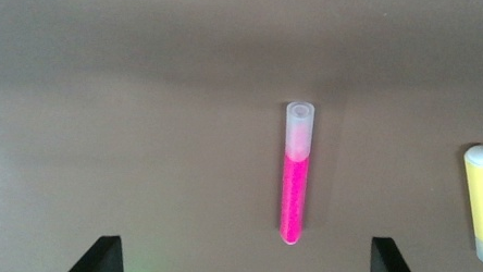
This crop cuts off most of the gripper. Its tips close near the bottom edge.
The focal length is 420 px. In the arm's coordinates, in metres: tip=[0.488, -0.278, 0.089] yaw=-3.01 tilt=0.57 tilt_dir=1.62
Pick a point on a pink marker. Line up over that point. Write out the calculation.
Pink marker: pixel (299, 112)
Where the gripper would land: (262, 107)
Error right in the picture: about 0.021 m
Error up in the picture: about 0.000 m
Picture right, in the arm's axes = (cos(yaw), sin(yaw)) = (cos(-3.01), sin(-3.01)) = (-0.991, -0.131)
Picture up, in the arm's axes = (-sin(yaw), cos(yaw)) = (0.131, -0.991)
Move = error right * picture right + error up * picture up = 0.021 * (-0.991, -0.131) + 0.000 * (0.131, -0.991) = (-0.021, -0.003) m
Target = tip + move = (0.488, -0.278) + (-0.021, -0.003) = (0.467, -0.281) m
Distance to move = sqrt((-0.021)^2 + (-0.003)^2) = 0.021 m
Lined up before moving (within 0.02 m)? 0.021 >= 0.02, so no
